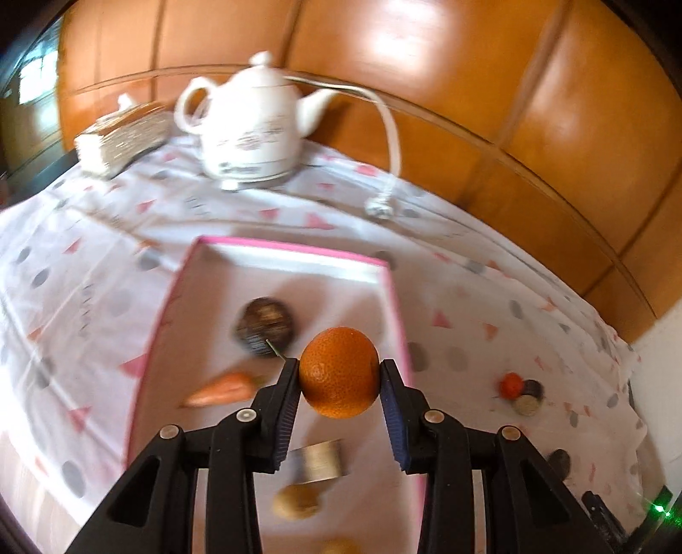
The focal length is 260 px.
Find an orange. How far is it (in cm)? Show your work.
Pixel: (339, 362)
Edge pixels: (299, 372), (378, 372)
Size in pixels = 378 - 299 = 79 px
True size ≈ 3.3 cm
Distance from the camera = focal length × true size / size in pixels = 260 × 3.3 / 79 = 10.9 cm
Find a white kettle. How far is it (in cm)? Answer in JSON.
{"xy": [256, 120], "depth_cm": 26.0}
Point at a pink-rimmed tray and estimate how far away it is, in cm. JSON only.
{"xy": [373, 506], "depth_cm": 14.1}
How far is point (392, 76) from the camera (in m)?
0.290
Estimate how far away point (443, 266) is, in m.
0.312
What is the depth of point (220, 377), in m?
0.174
